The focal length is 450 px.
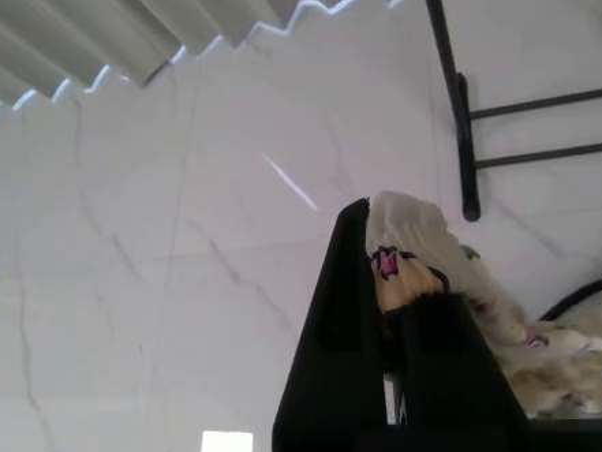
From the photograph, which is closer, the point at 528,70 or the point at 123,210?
the point at 528,70

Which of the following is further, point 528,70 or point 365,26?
point 365,26

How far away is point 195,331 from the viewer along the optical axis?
1.270m

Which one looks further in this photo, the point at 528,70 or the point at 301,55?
the point at 301,55

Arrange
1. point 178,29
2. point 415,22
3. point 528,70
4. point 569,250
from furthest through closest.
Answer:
point 178,29
point 415,22
point 528,70
point 569,250

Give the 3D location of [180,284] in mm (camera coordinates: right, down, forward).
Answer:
(-351, 175, 1347)

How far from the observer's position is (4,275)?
168.3 centimetres

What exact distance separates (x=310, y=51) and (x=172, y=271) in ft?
2.724

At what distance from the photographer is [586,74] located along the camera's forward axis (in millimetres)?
1041

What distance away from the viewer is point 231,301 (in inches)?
49.44

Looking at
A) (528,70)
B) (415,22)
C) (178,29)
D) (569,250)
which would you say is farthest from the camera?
(178,29)

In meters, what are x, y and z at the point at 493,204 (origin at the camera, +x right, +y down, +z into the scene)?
(0.468, -0.053, 1.035)

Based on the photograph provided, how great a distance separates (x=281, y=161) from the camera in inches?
53.05

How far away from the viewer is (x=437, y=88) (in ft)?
3.967

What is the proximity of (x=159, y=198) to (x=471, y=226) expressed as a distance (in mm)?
999

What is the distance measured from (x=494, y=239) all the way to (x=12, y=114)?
2.078 metres

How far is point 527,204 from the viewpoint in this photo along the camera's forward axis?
100.1 centimetres

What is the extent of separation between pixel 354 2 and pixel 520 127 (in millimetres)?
726

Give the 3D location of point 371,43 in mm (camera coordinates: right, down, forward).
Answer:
(225, -571, 1359)

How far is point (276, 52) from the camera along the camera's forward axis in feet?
4.954

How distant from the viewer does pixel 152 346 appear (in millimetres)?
1312

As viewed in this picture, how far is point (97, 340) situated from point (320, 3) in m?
1.298

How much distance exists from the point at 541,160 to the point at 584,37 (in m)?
0.368
